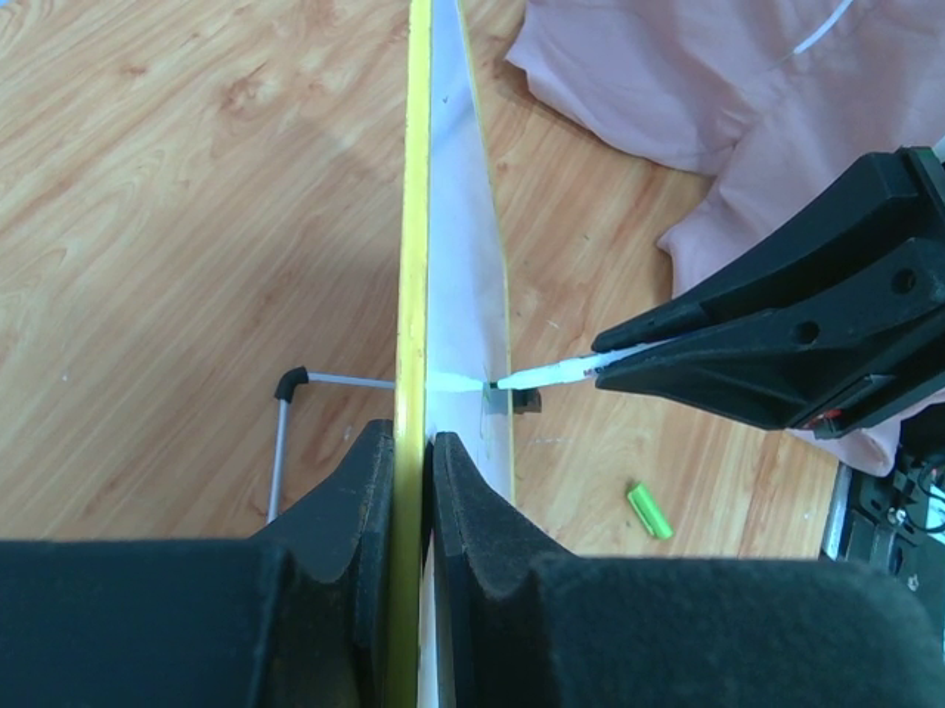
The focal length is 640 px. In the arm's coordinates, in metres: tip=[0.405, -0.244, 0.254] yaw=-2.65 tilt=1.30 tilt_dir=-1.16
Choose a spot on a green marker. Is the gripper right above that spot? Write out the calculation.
Green marker: at (645, 508)
Going straight down, the gripper lands at: (412, 439)
Gap right in the image ≈ 0.236 m
Gap up in the image ≈ 0.043 m, after correcting for the viewing angle (in raw pixels, the point is below the landing spot)
Image right, in the arm's axes = (cos(yaw), sin(yaw)) = (cos(-2.65), sin(-2.65)) = (-0.882, -0.472)
Image up, in the arm's axes = (-sin(yaw), cos(yaw)) = (0.472, -0.882)
Move = gap right · image right + gap up · image up = 0.236 · (-0.882, -0.472) + 0.043 · (0.472, -0.882) = (-0.188, -0.149) m
Goal = tip + move = (0.405, -0.244) + (-0.188, -0.149) = (0.217, -0.393) m
Distance to move = √((-0.188)² + (-0.149)²) = 0.240 m
Lined up (within 0.02 m)? 0.240 ≥ 0.02, so no
